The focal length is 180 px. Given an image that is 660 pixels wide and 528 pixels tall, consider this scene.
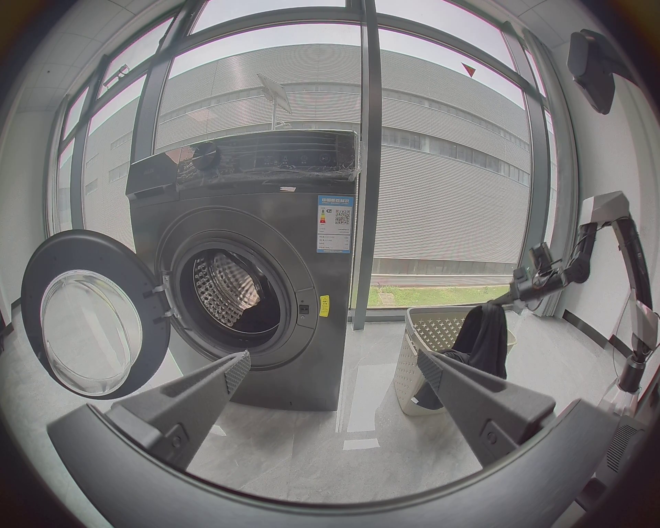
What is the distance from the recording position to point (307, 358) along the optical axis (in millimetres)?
442

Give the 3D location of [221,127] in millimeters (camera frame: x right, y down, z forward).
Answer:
(-633, -800, 787)

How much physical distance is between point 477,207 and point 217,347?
5.020 ft

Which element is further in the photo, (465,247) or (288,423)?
(465,247)

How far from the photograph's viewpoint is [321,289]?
0.38m

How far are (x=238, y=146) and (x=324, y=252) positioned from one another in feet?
0.89

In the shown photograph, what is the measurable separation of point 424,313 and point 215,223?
0.73m

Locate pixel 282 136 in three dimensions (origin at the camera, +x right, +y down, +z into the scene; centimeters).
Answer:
(-8.8, -23.8, 28.5)

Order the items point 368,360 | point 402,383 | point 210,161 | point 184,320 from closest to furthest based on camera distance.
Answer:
point 210,161, point 184,320, point 402,383, point 368,360

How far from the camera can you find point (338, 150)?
293mm

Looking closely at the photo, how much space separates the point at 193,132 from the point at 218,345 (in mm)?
1227

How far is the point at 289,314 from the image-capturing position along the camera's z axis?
0.41 meters

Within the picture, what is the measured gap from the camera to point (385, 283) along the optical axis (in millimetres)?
1101

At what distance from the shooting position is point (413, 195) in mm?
913

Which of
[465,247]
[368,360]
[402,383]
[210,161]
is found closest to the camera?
[210,161]

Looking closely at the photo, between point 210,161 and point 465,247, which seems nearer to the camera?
point 210,161

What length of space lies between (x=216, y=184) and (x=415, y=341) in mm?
653

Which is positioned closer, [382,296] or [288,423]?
[288,423]

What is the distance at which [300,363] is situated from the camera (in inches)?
17.64

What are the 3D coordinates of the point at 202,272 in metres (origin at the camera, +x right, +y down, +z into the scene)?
(-0.388, 0.024, 0.476)

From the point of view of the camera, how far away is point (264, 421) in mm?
486

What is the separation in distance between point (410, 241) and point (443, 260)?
299 millimetres

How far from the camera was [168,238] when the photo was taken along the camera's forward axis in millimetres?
338
